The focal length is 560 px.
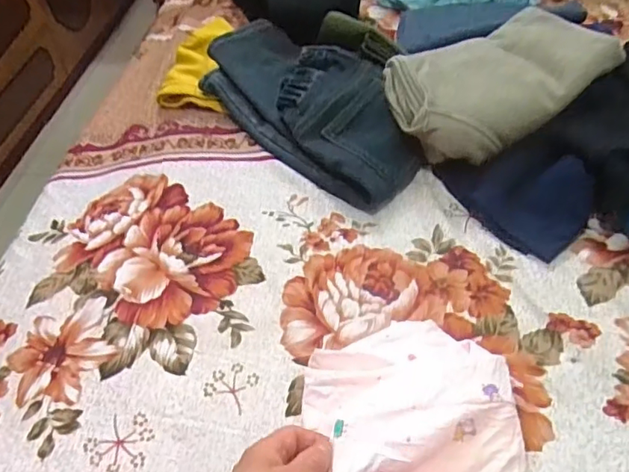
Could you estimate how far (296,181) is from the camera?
2.324 feet

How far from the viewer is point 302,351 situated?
0.548 meters

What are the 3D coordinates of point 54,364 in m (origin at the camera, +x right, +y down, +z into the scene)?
(-0.261, 0.130, 0.562)

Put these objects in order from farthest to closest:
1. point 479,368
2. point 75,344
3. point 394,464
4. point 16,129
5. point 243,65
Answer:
1. point 16,129
2. point 243,65
3. point 75,344
4. point 479,368
5. point 394,464

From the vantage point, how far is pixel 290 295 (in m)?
0.591

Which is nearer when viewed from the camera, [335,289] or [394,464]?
[394,464]

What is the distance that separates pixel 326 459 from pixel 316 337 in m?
0.164

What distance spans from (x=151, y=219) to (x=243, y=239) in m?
0.121

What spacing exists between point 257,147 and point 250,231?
0.148 metres

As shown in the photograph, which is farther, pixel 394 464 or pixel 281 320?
pixel 281 320

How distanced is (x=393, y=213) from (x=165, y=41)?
55.9cm

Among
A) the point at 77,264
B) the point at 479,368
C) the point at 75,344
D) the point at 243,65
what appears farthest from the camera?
the point at 243,65

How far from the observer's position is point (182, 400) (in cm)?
52.0

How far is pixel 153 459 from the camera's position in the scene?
488mm

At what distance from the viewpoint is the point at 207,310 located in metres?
0.586

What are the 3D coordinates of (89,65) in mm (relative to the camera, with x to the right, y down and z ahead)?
(-737, -559, 1827)

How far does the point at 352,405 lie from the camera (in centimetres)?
47.6

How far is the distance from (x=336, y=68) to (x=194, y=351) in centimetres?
42.5

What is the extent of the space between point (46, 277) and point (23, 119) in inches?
42.44

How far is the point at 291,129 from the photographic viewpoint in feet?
2.381

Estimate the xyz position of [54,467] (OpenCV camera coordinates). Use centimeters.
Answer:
(-22.8, 20.3, 48.9)

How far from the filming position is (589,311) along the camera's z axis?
21.84 inches

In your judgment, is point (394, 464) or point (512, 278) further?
point (512, 278)
